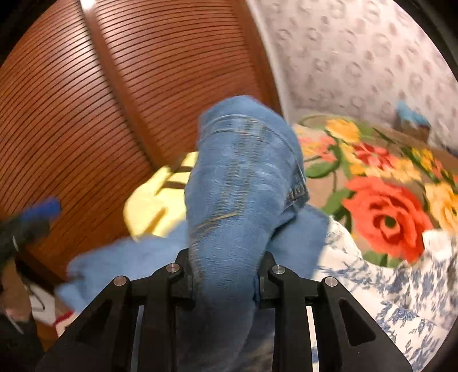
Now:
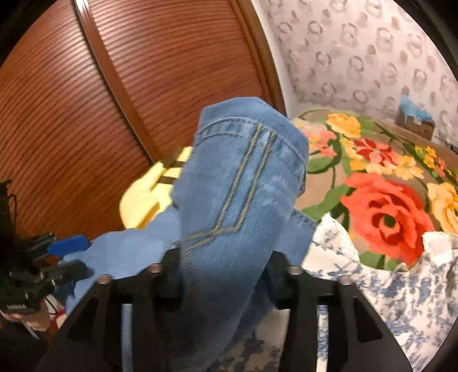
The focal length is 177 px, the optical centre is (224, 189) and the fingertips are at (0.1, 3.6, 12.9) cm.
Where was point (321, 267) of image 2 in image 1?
[331, 265]
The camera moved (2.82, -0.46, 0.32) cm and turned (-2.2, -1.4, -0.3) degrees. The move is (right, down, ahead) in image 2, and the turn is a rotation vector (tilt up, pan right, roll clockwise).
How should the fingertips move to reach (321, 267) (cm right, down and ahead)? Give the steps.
Same point in image 1: (331, 265)
Lens distortion: too large to triangulate
Estimated depth ≈ 22.1 cm
Right of the camera ≈ 14.8 cm
Down from the camera ≈ 11.9 cm
From the fingertips = (right, down, depth) − fingertips = (14.8, 11.9, 22.1) − (0.1, 3.6, 12.9) = (14.7, 8.3, 9.2) cm
Would the fingertips close on that exact spot? no
